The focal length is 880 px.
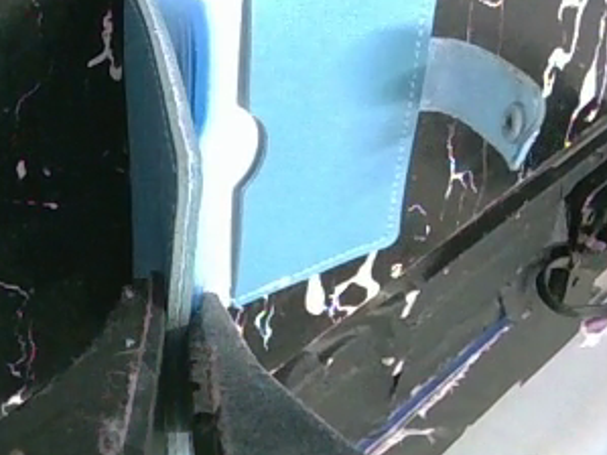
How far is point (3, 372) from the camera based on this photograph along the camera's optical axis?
19.7 centimetres

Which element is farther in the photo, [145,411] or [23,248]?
[23,248]

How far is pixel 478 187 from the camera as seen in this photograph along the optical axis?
351 mm

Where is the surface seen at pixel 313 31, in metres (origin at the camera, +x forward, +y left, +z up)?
(0.204, -0.002, 0.045)

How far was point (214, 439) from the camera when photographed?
0.082 metres

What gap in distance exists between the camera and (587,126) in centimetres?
41.6

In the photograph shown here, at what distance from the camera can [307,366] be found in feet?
1.014

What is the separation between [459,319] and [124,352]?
0.304 m

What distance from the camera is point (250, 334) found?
270 mm

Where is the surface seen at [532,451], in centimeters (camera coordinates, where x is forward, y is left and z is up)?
(56.5, -13.8, -13.7)

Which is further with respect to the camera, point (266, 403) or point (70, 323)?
point (70, 323)

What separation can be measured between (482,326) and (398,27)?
0.745ft

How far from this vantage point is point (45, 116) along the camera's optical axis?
0.177 m

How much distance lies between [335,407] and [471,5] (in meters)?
0.153

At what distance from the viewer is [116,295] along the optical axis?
216mm

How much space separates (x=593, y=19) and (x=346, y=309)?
0.534 feet

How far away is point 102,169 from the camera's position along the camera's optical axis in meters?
0.195

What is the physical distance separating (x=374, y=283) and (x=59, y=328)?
141mm

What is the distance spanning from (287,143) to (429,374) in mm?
205

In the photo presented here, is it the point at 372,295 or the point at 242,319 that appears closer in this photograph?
the point at 242,319

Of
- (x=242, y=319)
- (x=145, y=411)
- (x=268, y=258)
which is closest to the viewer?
(x=145, y=411)

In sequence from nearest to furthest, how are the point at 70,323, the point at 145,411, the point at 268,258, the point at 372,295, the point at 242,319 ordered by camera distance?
the point at 145,411
the point at 70,323
the point at 268,258
the point at 242,319
the point at 372,295

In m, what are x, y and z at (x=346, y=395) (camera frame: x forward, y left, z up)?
(0.342, -0.015, -0.063)
